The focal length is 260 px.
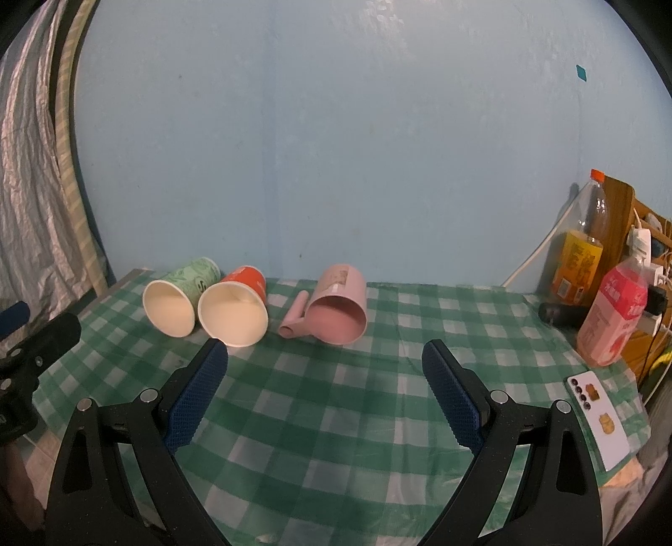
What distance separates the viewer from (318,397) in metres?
0.241

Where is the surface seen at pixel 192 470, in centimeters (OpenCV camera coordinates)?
(-11.6, 17.2, 15.4)

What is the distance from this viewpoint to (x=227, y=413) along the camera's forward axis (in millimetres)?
216

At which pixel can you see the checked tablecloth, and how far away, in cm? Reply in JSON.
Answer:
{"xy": [336, 419], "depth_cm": 21.7}

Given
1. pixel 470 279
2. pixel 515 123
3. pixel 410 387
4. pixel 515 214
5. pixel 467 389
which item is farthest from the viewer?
pixel 470 279

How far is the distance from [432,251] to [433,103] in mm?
235

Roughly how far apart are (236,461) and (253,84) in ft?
1.541

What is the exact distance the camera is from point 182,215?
424 millimetres

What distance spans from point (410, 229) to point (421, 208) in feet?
0.121

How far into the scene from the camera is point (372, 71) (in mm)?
281

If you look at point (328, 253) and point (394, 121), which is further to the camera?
point (328, 253)

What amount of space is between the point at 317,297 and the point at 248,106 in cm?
30.3

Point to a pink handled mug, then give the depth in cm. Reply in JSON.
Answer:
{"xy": [337, 311], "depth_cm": 34.3}

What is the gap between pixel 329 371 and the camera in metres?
0.273

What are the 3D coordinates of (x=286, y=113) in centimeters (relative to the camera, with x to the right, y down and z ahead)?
(-5.9, -23.4, 32.7)

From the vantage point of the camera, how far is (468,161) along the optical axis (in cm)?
32.3

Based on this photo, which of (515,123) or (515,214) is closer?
(515,123)

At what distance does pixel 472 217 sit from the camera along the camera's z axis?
1.188 ft

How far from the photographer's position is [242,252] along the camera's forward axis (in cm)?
44.3
